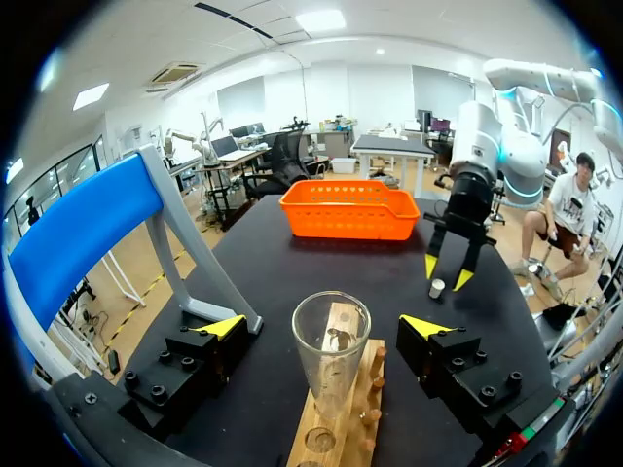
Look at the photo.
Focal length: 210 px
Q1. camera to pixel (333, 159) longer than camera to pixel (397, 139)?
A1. yes

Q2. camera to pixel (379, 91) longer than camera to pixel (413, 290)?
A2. yes

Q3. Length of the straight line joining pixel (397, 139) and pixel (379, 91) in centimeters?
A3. 285

